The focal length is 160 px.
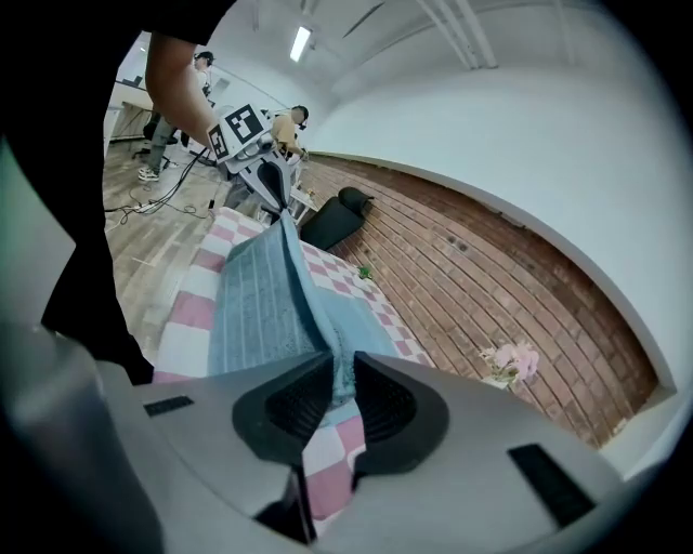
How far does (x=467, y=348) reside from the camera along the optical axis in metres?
0.526

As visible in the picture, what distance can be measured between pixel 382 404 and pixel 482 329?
68.4 cm

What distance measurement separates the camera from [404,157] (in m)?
0.896

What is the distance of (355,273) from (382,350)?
18.91 inches

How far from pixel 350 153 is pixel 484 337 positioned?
6.024 feet

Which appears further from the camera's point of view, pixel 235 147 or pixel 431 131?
pixel 431 131

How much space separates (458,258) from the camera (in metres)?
0.658

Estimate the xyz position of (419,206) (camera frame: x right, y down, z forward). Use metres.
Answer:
(0.429, -0.397, 0.882)

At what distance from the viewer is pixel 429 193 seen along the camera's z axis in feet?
2.802

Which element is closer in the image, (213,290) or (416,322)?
(213,290)

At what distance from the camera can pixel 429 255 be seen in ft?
2.506

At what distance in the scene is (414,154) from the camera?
2.767 ft

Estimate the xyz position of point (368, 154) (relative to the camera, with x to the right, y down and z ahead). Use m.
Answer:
(0.186, -1.021, 1.214)

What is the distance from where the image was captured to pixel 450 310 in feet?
2.039

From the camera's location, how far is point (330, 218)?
3.985 ft

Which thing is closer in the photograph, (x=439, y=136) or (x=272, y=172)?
(x=272, y=172)

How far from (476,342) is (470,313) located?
0.119m

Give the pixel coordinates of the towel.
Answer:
[255, 299]
